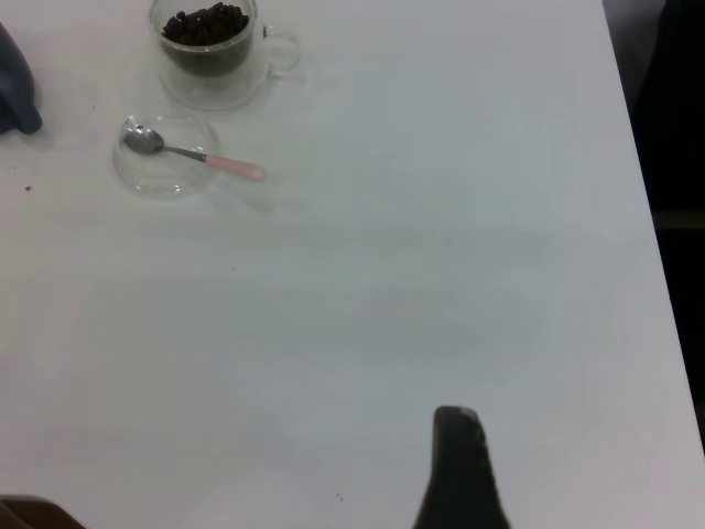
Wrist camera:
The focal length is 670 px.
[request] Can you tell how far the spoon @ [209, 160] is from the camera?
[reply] 56.4cm
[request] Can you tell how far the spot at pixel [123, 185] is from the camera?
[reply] 55.0cm
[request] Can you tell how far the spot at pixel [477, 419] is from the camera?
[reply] 46.9cm
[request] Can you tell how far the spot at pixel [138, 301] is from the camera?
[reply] 50.2cm
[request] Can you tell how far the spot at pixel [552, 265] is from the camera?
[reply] 52.9cm
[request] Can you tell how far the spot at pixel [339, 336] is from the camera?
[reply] 49.4cm
